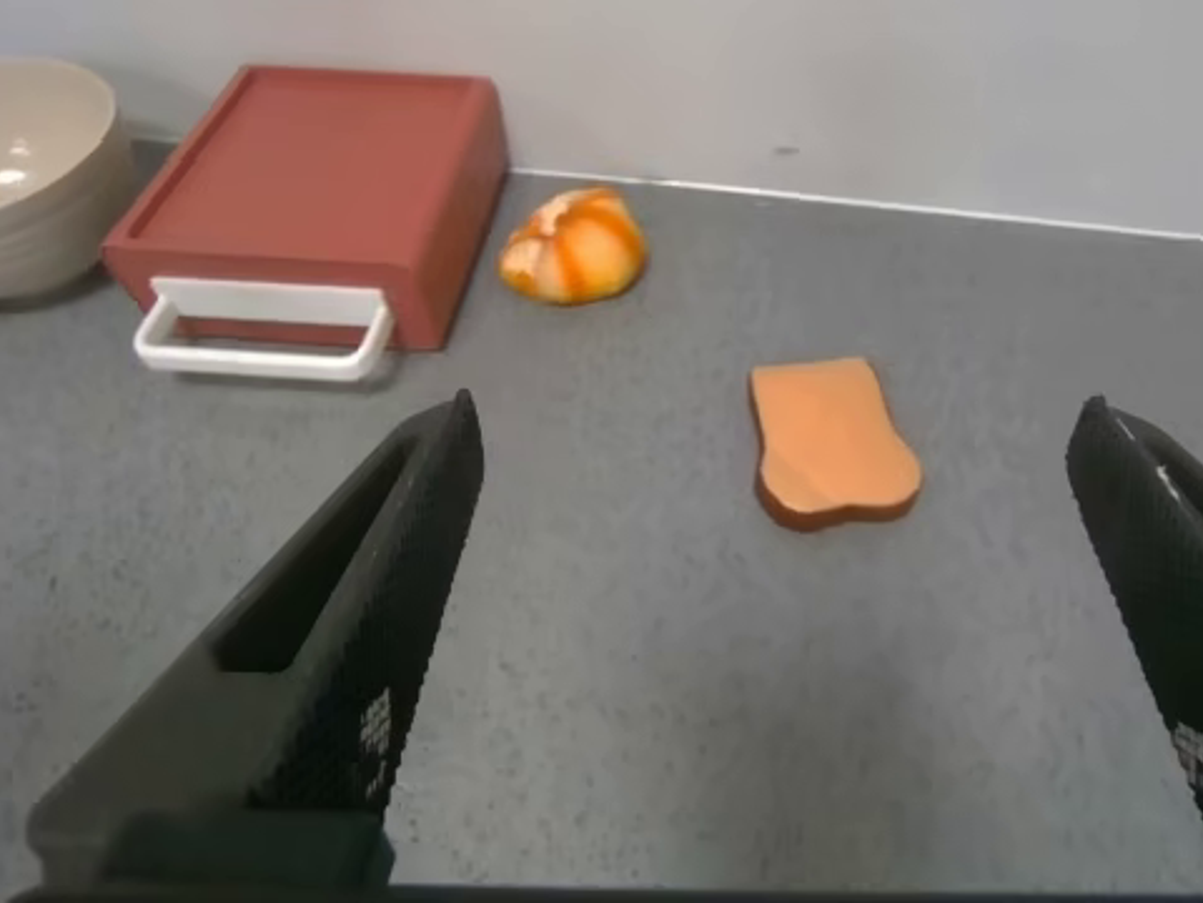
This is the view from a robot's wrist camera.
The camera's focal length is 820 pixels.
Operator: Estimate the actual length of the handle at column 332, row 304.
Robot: Roughly 155 millimetres.
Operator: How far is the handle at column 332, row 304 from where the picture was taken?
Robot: Roughly 512 millimetres.
